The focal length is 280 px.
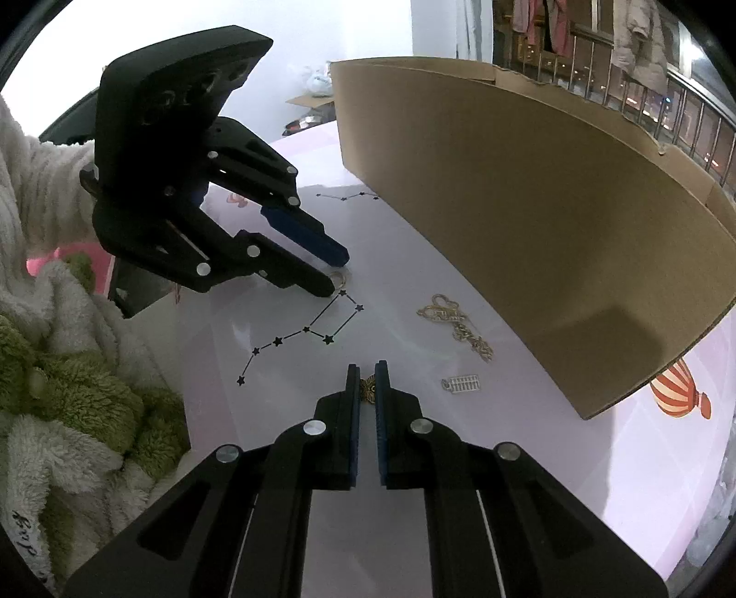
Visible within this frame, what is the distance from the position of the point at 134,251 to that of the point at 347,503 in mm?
146

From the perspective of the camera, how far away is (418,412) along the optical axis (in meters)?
0.09

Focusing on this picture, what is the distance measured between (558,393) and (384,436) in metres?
0.10

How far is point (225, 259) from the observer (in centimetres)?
11.9

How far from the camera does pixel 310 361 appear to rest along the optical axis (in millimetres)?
149

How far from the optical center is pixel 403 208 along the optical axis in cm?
19.9

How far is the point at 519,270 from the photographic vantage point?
11.9 cm

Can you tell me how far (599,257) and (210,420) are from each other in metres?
0.19

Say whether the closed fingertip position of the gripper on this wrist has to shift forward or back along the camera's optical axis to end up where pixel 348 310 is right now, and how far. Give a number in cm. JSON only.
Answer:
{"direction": "forward", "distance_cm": 3.6}

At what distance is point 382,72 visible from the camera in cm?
13.5

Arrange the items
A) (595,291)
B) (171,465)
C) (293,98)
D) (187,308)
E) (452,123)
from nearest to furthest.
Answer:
(595,291), (452,123), (171,465), (187,308), (293,98)

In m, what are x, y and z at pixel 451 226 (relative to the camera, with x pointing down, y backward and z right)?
(-0.046, -0.156, 0.051)

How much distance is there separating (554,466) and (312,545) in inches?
4.66

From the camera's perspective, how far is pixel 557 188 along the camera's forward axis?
0.08 m

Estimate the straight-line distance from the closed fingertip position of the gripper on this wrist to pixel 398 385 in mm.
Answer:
16

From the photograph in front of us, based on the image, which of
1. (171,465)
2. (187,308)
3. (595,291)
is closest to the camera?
(595,291)

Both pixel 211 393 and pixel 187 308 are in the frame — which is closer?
pixel 211 393

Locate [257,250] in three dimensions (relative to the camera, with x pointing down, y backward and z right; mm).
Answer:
(-26, -130, -53)

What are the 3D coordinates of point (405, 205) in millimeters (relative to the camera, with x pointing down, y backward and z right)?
(-71, -194, 29)

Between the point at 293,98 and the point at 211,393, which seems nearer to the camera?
the point at 211,393

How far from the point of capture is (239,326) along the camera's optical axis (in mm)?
166

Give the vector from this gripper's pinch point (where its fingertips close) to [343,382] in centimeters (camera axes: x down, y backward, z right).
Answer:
(0.3, -1.0, -1.2)

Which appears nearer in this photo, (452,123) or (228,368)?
(452,123)

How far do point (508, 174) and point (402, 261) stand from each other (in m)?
0.10

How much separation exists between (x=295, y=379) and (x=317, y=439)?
0.07m

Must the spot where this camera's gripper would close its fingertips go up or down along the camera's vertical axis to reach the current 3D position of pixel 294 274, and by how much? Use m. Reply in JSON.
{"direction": "up", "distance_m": 0.052}

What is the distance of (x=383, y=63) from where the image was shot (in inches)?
7.41
